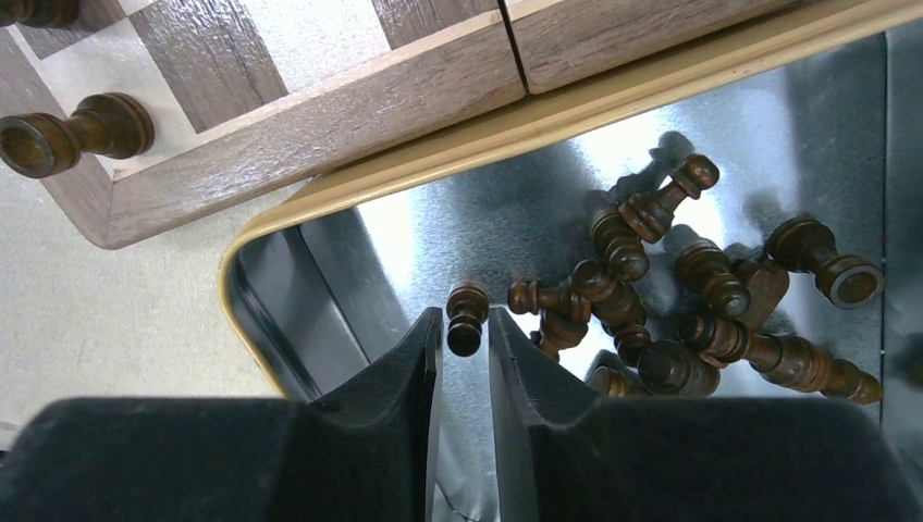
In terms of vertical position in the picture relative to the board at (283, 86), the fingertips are further down.
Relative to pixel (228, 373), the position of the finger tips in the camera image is higher.
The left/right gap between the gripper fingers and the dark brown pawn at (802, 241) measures 10.3 centimetres to the right.
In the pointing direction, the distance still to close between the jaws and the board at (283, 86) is 3.2 centimetres.
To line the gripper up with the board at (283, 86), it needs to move 4.7 centimetres to the left.
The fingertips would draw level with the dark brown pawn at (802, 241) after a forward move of 1.4 centimetres.
